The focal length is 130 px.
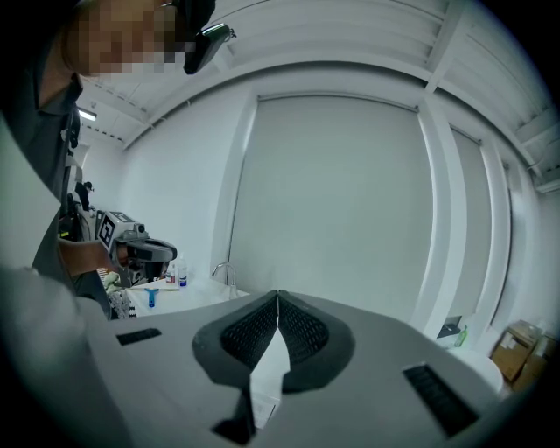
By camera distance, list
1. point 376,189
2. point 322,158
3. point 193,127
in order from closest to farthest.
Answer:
point 376,189, point 322,158, point 193,127

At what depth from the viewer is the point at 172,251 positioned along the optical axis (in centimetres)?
21.7

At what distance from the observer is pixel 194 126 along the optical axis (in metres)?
1.066

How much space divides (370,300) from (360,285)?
0.147 metres

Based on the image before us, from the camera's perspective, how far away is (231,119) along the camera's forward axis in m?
0.916

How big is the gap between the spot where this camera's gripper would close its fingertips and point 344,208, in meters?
0.844

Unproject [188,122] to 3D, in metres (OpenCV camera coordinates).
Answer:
(-1.052, -1.147, 1.117)

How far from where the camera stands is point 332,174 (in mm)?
850

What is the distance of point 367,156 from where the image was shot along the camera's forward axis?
0.787 m

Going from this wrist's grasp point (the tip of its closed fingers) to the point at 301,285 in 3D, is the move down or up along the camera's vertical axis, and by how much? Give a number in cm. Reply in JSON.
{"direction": "down", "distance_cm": 38.7}

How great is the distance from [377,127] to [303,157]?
66.6 cm

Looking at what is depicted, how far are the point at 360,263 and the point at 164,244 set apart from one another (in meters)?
0.976

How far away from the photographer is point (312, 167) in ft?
2.911

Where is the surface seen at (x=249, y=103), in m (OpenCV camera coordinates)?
(-0.279, -1.088, 0.948)

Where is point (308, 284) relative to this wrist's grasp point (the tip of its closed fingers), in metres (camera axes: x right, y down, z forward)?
(0.201, 0.376, 0.753)

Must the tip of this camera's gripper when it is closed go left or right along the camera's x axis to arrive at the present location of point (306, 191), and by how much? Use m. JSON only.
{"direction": "right", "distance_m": 0.188}

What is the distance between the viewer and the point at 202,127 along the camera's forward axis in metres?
1.020

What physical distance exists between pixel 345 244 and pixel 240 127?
47.38 inches

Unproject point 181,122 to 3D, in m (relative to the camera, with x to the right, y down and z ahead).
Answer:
(-1.221, -1.237, 1.171)

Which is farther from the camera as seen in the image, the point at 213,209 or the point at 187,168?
the point at 187,168

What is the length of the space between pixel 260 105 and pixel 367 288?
1804 mm

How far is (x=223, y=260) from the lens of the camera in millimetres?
1000

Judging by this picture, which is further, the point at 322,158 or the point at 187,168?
the point at 187,168

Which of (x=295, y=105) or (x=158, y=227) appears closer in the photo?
(x=295, y=105)

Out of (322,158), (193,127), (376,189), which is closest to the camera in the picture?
(376,189)

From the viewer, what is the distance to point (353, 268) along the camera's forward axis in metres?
0.784

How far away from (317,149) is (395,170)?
596 mm
